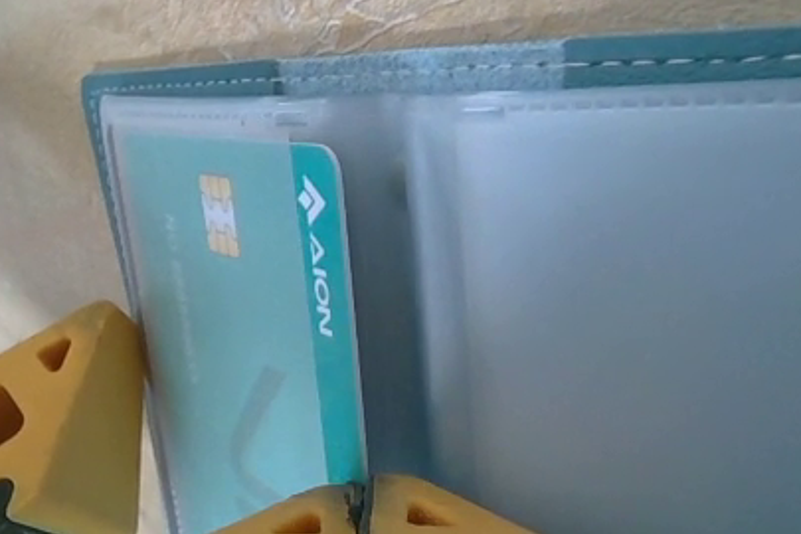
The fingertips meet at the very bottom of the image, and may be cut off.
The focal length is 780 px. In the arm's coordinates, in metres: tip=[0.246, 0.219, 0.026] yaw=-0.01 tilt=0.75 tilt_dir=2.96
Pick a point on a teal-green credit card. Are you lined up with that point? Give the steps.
Teal-green credit card: at (234, 230)
Going straight down, the gripper lands at: (422, 478)
Error right in the image ≈ -0.029 m
Error up in the image ≈ 0.029 m
Image right, in the arm's axes = (cos(yaw), sin(yaw)) = (cos(-0.01), sin(-0.01)) = (1.000, -0.010)
Image up, in the arm's axes = (-sin(yaw), cos(yaw)) = (0.010, 1.000)
Move = error right × image right + error up × image up = -0.029 × (1.000, -0.010) + 0.029 × (0.010, 1.000) = (-0.029, 0.029) m
Goal = tip + move = (0.246, 0.219) + (-0.029, 0.029) = (0.217, 0.248) m
Distance to move = √((-0.029)² + 0.029²) = 0.041 m
Lined up (within 0.02 m)? 0.041 ≥ 0.02, so no
